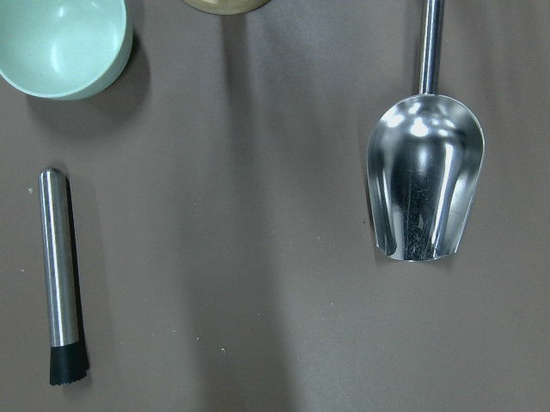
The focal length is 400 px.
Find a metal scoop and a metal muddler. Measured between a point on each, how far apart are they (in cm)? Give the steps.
Metal scoop: pixel (424, 150), depth ≈ 34.1 cm
Metal muddler: pixel (67, 354), depth ≈ 37.4 cm
Offset across the image ≈ 37.4 cm
Depth offset = 37.4 - 34.1 = 3.3 cm
Total distance = √(offset across the image² + depth offset²) = √(37.4² + 3.3²) = 37.5 cm
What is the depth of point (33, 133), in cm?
41.1
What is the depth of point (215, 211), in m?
0.388
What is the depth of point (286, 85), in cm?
38.9
